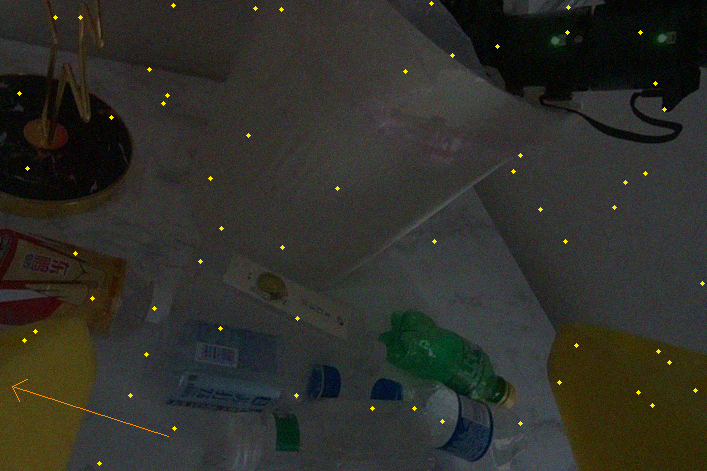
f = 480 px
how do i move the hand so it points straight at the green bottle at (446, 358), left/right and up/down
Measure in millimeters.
125 millimetres to the right and 304 millimetres down.
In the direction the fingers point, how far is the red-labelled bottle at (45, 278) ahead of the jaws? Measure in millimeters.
Around 179 millimetres forward.
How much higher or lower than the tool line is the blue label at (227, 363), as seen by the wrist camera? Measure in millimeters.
207 millimetres down relative to the gripper axis.
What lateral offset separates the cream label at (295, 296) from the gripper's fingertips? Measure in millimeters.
Close to 24 millimetres to the left.
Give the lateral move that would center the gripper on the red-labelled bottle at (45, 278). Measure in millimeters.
Looks like 188 millimetres to the left.
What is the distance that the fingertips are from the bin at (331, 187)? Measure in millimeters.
My estimate: 271 millimetres.
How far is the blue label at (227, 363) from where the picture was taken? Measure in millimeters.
It's about 351 millimetres away.
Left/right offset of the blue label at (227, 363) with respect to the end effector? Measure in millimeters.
Looks like 70 millimetres to the left.
